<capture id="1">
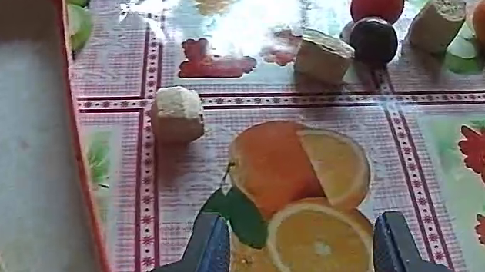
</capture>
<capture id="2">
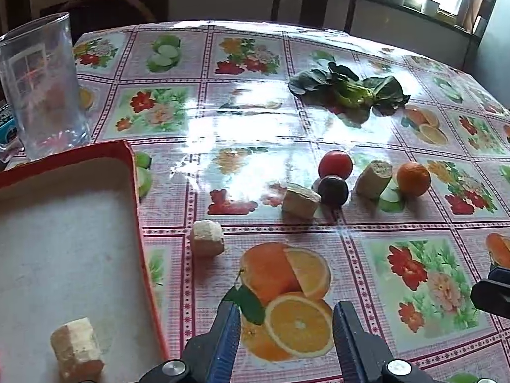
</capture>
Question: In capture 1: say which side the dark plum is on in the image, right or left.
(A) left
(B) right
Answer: B

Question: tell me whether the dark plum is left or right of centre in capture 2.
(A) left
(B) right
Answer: B

